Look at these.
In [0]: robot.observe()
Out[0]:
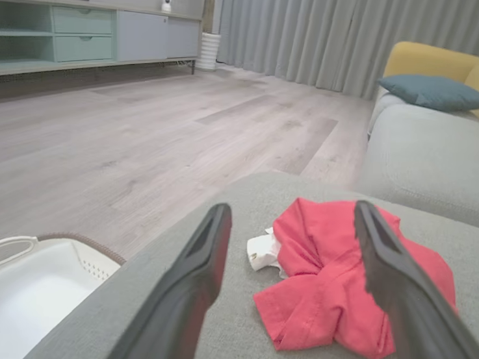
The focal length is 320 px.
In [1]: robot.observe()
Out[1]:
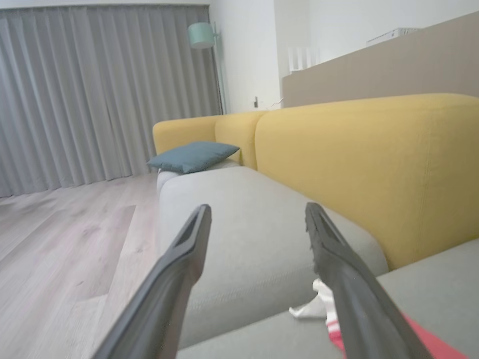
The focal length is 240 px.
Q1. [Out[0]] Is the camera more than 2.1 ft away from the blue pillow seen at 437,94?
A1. Yes.

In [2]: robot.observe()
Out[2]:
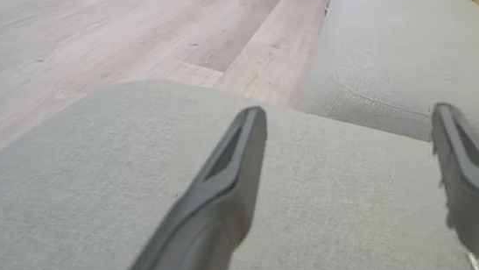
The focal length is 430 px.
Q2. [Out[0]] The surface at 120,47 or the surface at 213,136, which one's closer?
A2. surface at 213,136

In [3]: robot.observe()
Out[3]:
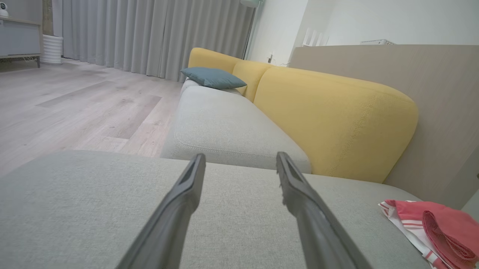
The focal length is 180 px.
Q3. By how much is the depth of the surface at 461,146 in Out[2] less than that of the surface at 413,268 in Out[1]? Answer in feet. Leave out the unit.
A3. 1.2

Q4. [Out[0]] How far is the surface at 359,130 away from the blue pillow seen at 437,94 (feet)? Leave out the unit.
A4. 2.5

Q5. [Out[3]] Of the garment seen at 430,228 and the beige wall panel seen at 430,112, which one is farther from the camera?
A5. beige wall panel

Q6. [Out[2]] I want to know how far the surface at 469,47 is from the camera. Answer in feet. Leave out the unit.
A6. 2.6

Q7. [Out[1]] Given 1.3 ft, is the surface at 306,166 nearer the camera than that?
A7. No.

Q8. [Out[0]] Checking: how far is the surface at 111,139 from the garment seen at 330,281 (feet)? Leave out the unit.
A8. 4.7

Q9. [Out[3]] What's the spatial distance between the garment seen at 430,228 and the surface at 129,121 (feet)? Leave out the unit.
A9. 5.4

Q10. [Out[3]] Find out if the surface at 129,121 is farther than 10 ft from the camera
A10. No.

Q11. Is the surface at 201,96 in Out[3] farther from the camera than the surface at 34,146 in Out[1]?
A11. No.

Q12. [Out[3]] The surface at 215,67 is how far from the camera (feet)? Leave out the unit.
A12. 8.7

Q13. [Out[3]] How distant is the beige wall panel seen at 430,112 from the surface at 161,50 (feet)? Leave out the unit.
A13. 11.9

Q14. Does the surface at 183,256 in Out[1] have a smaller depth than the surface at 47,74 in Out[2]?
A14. Yes.

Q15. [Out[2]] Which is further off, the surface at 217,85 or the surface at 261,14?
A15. surface at 261,14

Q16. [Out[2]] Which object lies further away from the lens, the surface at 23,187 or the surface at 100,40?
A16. surface at 100,40

